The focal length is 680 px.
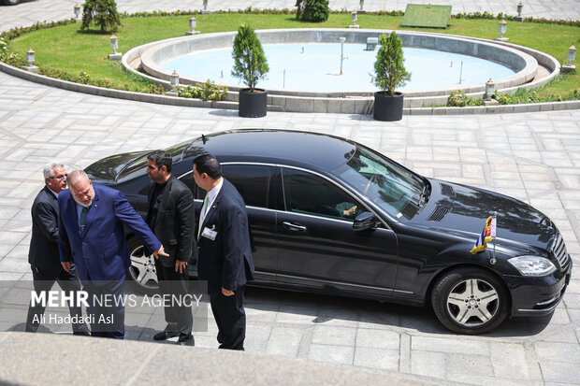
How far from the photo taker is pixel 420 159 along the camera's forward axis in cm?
1236

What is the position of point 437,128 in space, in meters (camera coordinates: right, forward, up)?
(3.13, 14.43, 1.37)

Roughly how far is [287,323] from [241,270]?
4.60 feet

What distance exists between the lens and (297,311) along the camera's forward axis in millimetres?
7156

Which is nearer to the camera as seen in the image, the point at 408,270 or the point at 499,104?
the point at 408,270

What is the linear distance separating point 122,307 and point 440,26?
26.4 metres

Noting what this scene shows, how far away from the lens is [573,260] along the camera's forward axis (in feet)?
27.2

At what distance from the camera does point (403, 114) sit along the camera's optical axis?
51.3 feet

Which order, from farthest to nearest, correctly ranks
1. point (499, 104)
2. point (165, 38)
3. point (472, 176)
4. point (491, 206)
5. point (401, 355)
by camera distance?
point (165, 38)
point (499, 104)
point (472, 176)
point (491, 206)
point (401, 355)

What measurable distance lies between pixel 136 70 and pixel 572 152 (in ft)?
41.2

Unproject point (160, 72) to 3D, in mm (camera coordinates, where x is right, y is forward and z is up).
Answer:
(-3572, 18719, 3327)

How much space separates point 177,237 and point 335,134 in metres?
7.90

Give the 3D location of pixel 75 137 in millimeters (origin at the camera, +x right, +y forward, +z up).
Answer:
(-4254, 13453, 1094)

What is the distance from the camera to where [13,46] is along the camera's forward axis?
23.6 metres

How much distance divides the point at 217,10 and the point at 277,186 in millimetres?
27318

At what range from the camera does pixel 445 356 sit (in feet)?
20.7

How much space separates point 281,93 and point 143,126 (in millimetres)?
3599

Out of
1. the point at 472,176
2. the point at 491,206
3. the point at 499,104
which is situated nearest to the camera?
the point at 491,206

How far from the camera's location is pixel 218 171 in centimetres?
568

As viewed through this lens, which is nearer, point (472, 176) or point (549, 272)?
point (549, 272)

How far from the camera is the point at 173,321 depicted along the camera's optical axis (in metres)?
6.58

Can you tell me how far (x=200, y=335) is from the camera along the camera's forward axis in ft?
22.0
